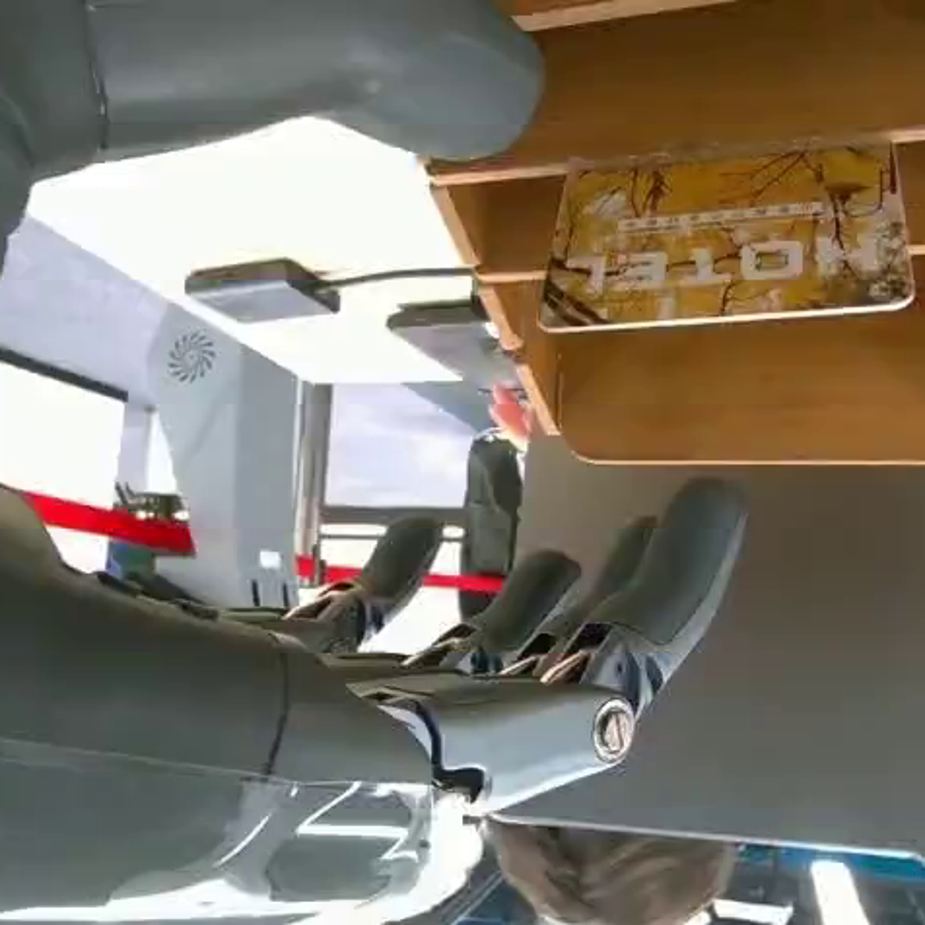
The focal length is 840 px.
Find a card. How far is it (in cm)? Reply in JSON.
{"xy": [731, 234], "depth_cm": 13.0}
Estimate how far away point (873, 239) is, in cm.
12.2
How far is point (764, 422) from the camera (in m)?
0.202
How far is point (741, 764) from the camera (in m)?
0.259
